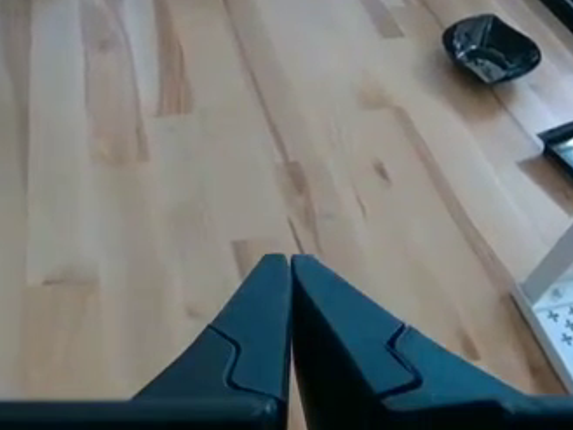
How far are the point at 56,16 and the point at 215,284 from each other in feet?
1.065

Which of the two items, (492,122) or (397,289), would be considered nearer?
(397,289)

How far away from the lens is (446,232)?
1.345ft

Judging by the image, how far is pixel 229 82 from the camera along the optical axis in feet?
1.579

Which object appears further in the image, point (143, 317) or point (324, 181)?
point (324, 181)

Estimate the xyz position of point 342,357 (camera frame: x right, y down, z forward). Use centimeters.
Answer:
(0.7, 1.8, 7.3)

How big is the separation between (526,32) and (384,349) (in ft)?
1.985

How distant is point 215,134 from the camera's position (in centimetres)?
44.0

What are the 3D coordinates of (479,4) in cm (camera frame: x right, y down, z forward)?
(20.6, -22.6, 61.2)

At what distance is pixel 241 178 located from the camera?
41.6cm

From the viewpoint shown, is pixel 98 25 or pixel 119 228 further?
pixel 98 25

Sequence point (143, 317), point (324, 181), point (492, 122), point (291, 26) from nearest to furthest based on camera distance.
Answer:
point (143, 317) → point (324, 181) → point (492, 122) → point (291, 26)

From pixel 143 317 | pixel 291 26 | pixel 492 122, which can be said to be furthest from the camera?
pixel 291 26

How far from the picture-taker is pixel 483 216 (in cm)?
42.4

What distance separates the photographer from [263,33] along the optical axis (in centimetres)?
53.2

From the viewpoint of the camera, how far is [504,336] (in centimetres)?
36.4

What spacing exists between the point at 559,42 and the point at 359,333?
23.75 inches

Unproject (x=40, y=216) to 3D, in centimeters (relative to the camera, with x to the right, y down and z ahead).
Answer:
(-16.5, 0.1, 37.2)

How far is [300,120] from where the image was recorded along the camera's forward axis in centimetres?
46.3

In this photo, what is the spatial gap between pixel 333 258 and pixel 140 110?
0.197 m

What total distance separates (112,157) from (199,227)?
0.091m

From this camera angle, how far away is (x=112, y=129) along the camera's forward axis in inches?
16.93

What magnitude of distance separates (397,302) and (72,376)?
0.659 ft
